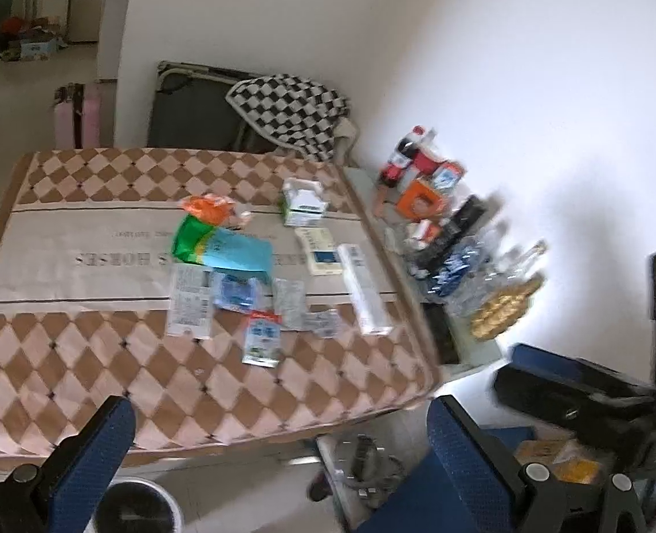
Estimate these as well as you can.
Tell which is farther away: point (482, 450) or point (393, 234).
point (393, 234)
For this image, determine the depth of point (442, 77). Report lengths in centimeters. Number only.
97.3
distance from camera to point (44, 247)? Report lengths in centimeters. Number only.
48.3
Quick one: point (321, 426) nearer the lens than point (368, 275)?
Yes.
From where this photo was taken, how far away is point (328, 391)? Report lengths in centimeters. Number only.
57.2
